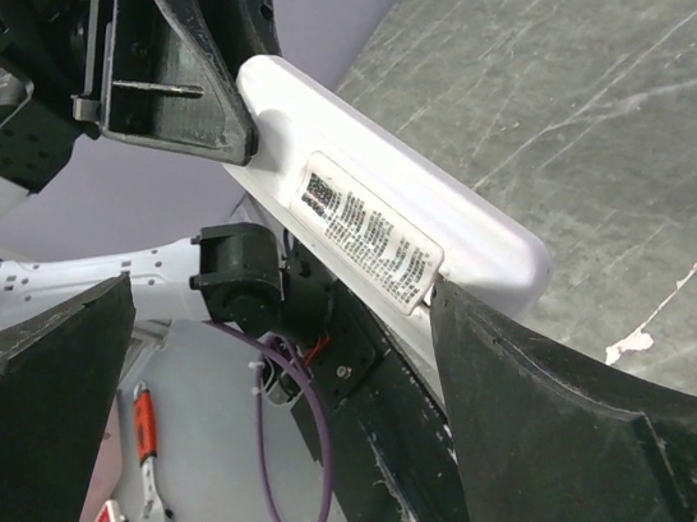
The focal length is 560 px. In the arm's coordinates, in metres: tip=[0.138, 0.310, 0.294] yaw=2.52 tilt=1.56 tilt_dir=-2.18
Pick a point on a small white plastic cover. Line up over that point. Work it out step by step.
Small white plastic cover: at (386, 217)
Spot straight below the gripper: (696, 477)
Error right in the picture ~ 0.023 m, ignoring height (the point only appears left of the landing spot because of the viewpoint)
Error up in the picture ~ 0.024 m
Picture right, in the arm's axes = (cos(yaw), sin(yaw)) = (cos(2.52), sin(2.52)) = (-0.813, 0.582)
Picture up, in the arm's axes = (-sin(yaw), cos(yaw)) = (-0.582, -0.813)
Move = error right * picture right + error up * picture up = 0.023 * (-0.813, 0.582) + 0.024 * (-0.582, -0.813) = (-0.033, -0.006) m
Target = tip + move = (0.138, 0.310) + (-0.033, -0.006) = (0.105, 0.304) m
Length of the move = sqrt((-0.033)**2 + (-0.006)**2) = 0.034 m
Lined up already (within 0.02 m)? 0.034 >= 0.02, so no
